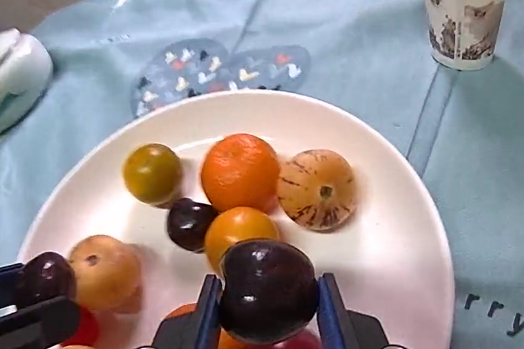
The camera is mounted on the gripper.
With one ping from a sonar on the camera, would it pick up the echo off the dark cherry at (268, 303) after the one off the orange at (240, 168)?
no
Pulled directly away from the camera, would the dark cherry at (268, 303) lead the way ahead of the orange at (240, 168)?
no
